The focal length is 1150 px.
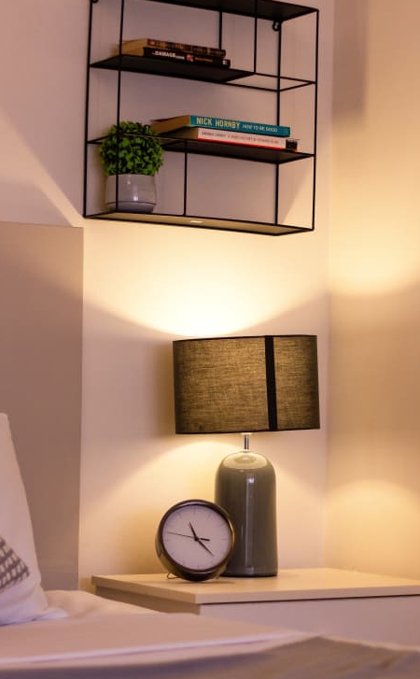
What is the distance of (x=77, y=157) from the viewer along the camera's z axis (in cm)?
303

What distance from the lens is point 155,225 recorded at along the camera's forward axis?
3152 mm

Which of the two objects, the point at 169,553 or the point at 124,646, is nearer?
the point at 124,646

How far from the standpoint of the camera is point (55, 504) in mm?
2916

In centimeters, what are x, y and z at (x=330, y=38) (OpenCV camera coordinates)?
(36, -89, 344)

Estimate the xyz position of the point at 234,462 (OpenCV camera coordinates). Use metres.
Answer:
(0.06, 0.32, 2.98)

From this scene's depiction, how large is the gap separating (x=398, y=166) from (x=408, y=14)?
0.41 m

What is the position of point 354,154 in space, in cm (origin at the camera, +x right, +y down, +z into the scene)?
(42, -54, 335)

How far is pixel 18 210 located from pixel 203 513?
90 cm

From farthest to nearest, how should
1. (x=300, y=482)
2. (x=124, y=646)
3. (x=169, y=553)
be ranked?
(x=300, y=482) → (x=169, y=553) → (x=124, y=646)

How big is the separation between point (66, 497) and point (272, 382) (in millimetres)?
600

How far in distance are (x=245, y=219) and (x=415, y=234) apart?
49cm

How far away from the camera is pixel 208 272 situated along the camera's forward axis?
10.6 ft

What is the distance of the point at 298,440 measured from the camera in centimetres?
334

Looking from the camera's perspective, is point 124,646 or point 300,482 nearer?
point 124,646

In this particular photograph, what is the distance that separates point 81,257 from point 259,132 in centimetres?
58

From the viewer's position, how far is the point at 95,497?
3.02 meters

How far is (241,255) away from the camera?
10.8 ft

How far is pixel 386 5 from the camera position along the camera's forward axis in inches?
128

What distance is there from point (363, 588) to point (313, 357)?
635 mm

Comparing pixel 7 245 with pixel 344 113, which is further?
pixel 344 113

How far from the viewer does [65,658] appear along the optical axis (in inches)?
68.9

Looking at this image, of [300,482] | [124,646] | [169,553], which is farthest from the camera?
[300,482]
